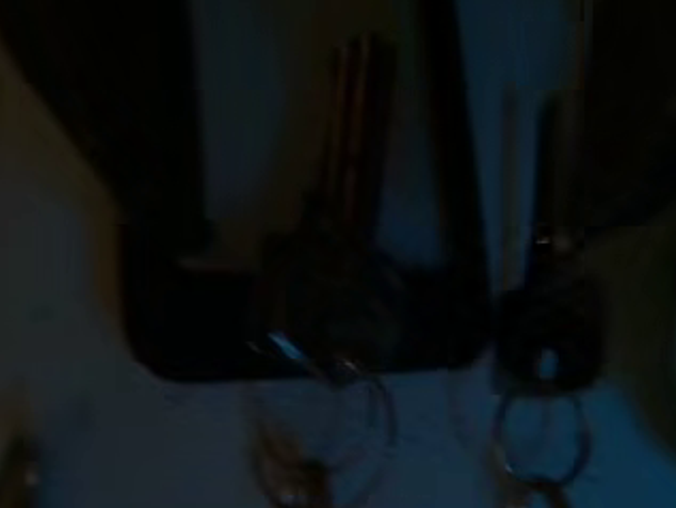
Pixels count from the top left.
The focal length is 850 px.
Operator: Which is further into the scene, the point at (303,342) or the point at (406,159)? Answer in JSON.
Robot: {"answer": "point at (406,159)"}
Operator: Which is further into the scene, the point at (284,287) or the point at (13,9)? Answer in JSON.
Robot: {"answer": "point at (284,287)"}
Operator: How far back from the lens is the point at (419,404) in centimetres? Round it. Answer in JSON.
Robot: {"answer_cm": 13}
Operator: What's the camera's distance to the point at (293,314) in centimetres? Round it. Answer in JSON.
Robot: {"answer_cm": 12}
